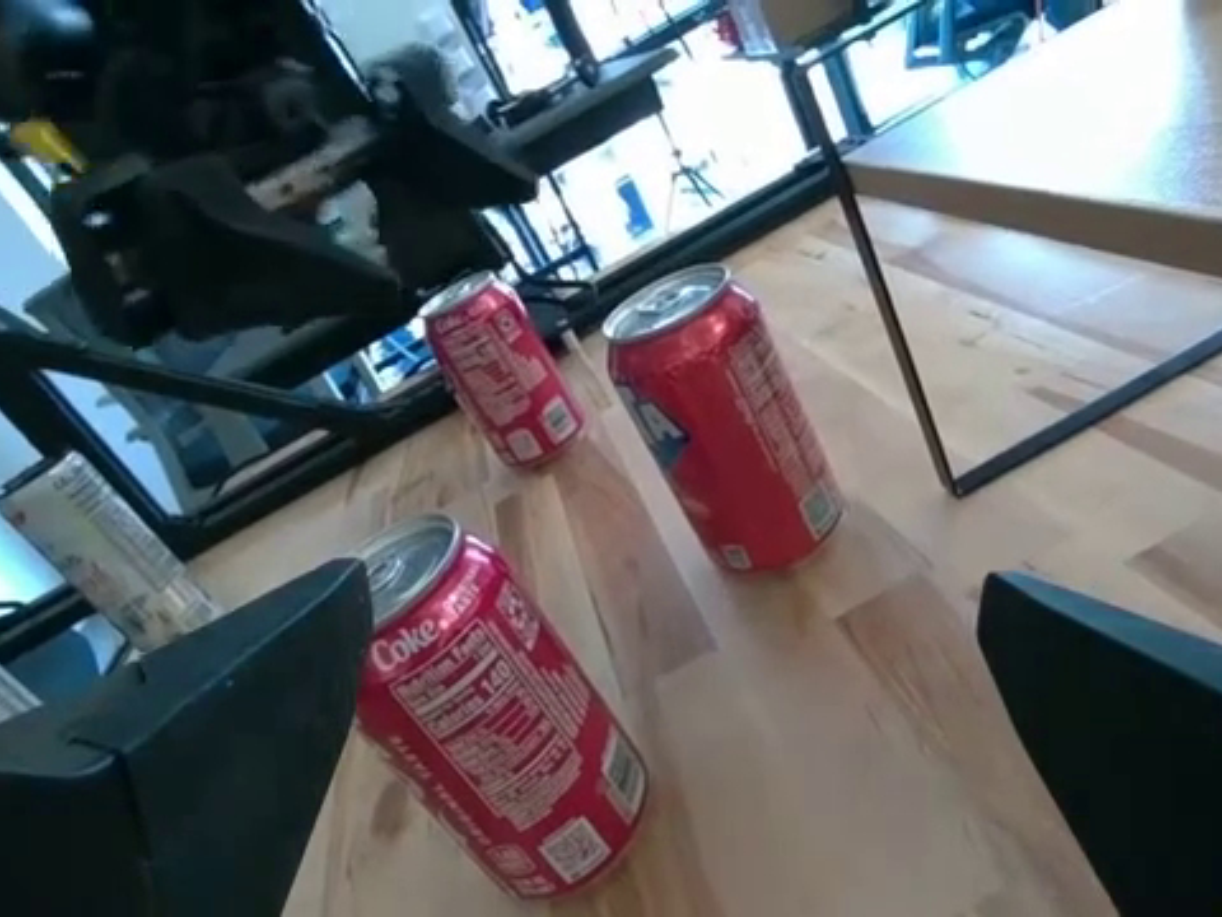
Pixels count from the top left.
Question: From the camera, which is not to the right of the other, the red Coca-Cola can near <495, 360> or the silver can near <59, 505>?
Answer: The silver can.

Question: After the silver can near <59, 505> and the red Coca-Cola can near <495, 360> trade places, the red Coca-Cola can near <495, 360> ends up on which side of where it started in the image, left or right?
Answer: Left.

